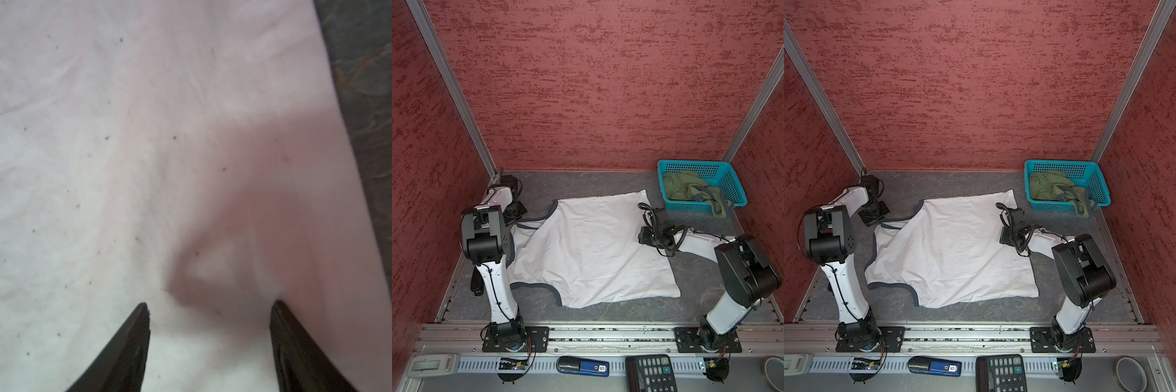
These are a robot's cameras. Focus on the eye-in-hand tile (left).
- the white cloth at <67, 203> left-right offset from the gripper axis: 77 mm to the left
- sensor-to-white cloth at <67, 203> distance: 124 mm
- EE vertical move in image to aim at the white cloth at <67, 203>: up
